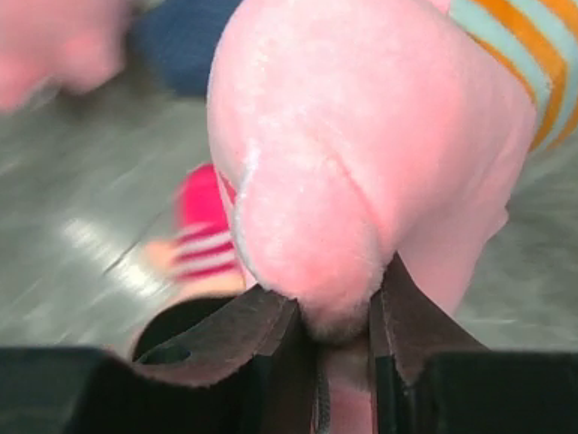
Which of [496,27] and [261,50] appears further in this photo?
[496,27]

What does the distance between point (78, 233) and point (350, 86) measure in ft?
1.245

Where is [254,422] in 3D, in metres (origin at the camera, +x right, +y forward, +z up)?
(-0.004, 0.066, -0.022)

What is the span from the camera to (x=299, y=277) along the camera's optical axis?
10.7 centimetres

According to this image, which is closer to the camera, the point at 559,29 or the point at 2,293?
the point at 559,29

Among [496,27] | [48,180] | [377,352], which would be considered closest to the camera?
[377,352]

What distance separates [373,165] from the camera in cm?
11.4

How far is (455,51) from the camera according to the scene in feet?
0.419

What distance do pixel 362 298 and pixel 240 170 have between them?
0.034 meters

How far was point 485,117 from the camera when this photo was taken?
13.2cm

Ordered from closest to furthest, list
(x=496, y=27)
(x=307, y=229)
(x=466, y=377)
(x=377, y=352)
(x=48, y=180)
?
(x=466, y=377) → (x=377, y=352) → (x=307, y=229) → (x=496, y=27) → (x=48, y=180)

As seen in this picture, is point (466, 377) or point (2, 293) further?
point (2, 293)

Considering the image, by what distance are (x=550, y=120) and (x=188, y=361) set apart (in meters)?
0.134

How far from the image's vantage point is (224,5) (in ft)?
1.341

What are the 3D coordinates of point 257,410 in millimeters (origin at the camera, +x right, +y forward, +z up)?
(-3, 67, -21)

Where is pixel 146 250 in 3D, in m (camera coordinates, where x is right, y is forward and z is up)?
(-0.095, 0.416, -0.022)

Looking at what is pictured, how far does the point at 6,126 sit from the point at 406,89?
41.9cm

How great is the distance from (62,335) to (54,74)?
0.187 meters

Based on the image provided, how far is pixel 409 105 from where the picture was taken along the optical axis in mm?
119

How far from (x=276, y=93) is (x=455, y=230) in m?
0.058

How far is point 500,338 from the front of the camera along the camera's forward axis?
0.425 meters

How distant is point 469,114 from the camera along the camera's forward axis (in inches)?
4.99

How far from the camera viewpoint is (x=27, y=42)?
1.252 ft
